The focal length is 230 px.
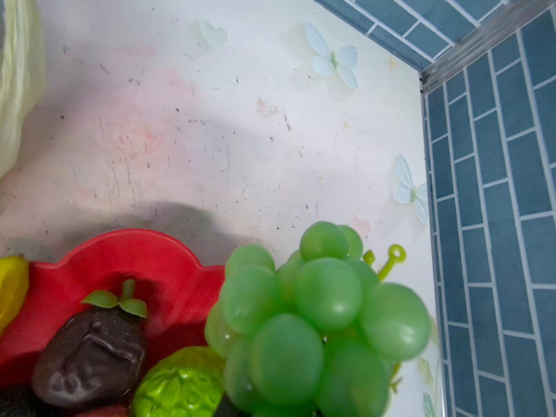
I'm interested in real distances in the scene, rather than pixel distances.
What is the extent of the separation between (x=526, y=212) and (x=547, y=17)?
0.30 m

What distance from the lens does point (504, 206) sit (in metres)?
0.37

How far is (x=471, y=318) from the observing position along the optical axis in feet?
1.24

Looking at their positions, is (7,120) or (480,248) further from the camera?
(480,248)

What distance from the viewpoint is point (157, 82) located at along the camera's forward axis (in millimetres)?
256

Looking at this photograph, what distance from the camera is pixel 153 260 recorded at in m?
0.18

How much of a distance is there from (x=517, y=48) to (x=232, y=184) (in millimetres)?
536

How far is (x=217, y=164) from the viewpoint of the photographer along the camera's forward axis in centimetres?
26.3

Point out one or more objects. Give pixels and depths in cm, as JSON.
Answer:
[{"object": "green knobbly ball", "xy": [179, 386], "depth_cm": 15.2}, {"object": "red plate", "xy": [146, 253], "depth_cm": 18.0}]

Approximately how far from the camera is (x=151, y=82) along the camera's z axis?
9.98 inches

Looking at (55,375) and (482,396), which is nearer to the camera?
(55,375)

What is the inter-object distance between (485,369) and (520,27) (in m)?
0.54

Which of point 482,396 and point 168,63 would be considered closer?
point 168,63

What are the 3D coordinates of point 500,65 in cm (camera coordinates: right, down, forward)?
(40.0, -24.1, 42.1)

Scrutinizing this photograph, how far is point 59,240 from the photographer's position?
192 mm

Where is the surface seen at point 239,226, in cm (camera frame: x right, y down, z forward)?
(-4.1, 1.9, 25.7)

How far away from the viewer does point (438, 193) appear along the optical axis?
0.47m

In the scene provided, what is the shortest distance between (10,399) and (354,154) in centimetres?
39.7
